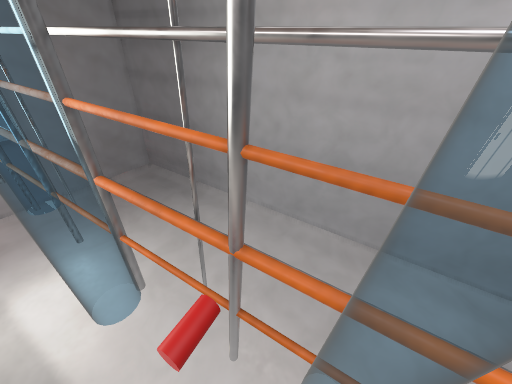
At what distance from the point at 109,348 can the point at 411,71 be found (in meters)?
3.462

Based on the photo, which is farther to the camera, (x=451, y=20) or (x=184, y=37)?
(x=451, y=20)

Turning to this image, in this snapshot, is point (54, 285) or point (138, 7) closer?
point (54, 285)

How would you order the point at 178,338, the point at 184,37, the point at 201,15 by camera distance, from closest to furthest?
the point at 178,338, the point at 184,37, the point at 201,15

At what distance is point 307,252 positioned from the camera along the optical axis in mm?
2582

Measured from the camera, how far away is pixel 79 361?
1.526 meters

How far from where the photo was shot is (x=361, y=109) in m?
2.081

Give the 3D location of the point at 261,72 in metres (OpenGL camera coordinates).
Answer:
(0.066, 1.437, -2.404)

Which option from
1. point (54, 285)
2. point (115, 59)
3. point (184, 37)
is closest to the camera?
point (184, 37)

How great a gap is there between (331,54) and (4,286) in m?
3.957

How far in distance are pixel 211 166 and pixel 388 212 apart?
8.938 ft

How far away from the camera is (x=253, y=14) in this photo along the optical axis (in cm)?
29.1

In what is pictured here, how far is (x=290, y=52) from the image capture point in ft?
7.098

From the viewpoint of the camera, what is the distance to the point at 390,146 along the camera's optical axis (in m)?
2.102

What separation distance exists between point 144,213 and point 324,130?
2768 mm

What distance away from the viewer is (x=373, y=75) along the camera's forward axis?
6.278 ft

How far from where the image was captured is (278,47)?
219.8 centimetres

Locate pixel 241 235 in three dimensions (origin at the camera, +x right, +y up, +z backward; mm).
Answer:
(-38, -114, -525)

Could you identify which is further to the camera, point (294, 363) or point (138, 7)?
point (138, 7)

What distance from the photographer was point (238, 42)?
30.0 centimetres

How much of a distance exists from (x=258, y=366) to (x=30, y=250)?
9.287ft

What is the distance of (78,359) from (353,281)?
2.592m

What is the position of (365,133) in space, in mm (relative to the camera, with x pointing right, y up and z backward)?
(1183, 632, -2160)
